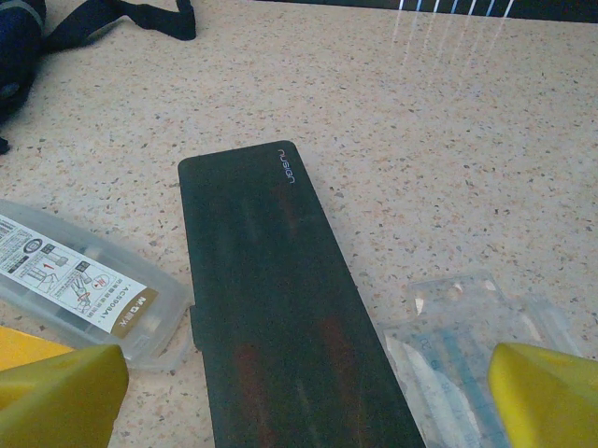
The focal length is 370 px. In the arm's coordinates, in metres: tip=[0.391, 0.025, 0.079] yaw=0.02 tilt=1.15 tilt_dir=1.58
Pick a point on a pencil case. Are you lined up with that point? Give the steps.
Pencil case: at (290, 316)
Spot straight below the gripper: (300, 411)
Offset right in the image ≈ -0.004 m
Offset up in the image ≈ 0.037 m
Image right, in the arm's axes = (cos(yaw), sin(yaw)) = (cos(0.02), sin(0.02)) = (1.000, 0.020)
Image up, in the arm's axes = (-sin(yaw), cos(yaw)) = (-0.020, 1.000)
Move = offset right × image right + offset up × image up = -0.004 × (1.000, 0.020) + 0.037 × (-0.020, 1.000) = (-0.005, 0.037) m
New position = tip + move = (0.391, 0.025) + (-0.005, 0.037) = (0.386, 0.062) m
Distance to move = √((-0.005)² + 0.037²) = 0.037 m
Lined up (within 0.02 m)? 0.037 ≥ 0.02, so no
